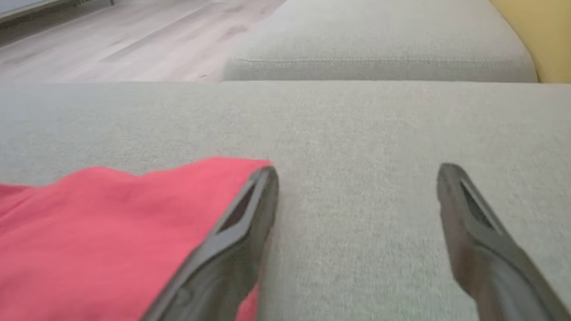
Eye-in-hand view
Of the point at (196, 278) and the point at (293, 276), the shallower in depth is the point at (196, 278).
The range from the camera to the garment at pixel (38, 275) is 0.208 m.
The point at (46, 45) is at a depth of 2.306 m.
